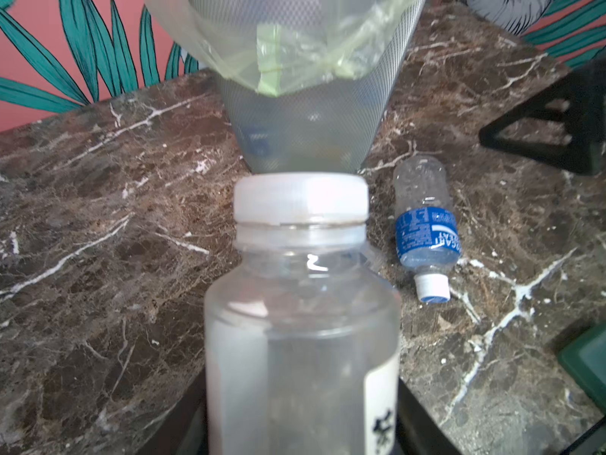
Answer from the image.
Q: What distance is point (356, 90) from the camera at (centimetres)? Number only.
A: 24.1
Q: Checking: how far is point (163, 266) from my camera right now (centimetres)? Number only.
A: 32.3
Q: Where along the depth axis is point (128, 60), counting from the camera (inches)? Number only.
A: 18.9
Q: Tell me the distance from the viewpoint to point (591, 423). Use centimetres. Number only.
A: 25.1
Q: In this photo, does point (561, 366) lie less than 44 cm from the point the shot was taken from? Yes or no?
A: Yes
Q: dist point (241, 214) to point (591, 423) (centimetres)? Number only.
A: 38.0
